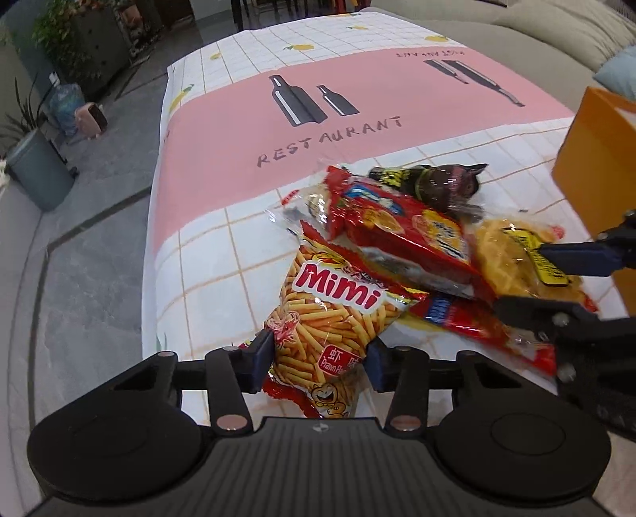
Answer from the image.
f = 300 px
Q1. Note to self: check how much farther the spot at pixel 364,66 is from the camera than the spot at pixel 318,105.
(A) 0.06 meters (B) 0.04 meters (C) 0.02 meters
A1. A

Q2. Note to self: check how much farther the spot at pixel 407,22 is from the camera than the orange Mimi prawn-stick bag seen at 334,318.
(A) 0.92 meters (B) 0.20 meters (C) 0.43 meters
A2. C

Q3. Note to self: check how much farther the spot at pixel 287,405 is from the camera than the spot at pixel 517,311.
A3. 0.04 meters

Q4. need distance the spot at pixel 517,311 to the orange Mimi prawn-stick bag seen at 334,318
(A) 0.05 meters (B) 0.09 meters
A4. B

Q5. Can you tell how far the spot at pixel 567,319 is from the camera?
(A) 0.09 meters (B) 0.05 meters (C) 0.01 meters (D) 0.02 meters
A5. A

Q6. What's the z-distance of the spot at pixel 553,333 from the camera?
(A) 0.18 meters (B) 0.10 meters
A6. B

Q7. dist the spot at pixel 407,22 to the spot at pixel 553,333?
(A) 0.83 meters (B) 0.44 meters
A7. A

